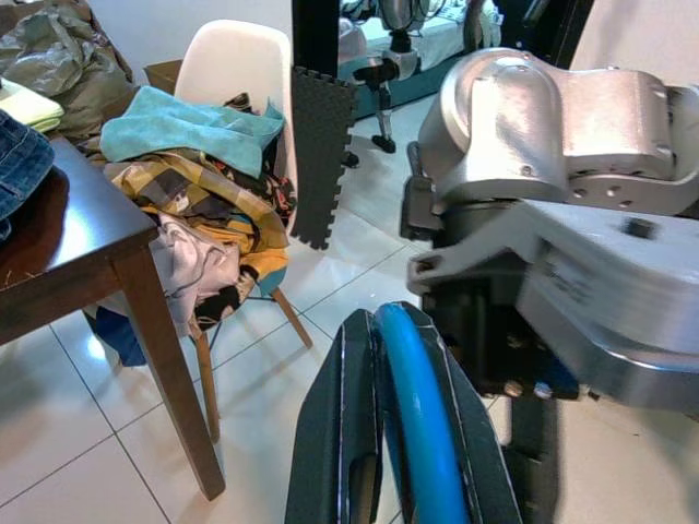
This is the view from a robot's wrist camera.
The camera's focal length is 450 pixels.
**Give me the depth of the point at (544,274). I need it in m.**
Looks like 0.11 m.

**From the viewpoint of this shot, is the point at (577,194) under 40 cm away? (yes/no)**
Yes.

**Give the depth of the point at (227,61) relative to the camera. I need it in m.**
The camera is 0.90 m from the point at (227,61).

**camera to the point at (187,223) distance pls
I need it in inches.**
The point at (187,223) sits about 30 in away.

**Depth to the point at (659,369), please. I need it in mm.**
84 mm or so.

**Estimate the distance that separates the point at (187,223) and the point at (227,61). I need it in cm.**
I get 37 cm.

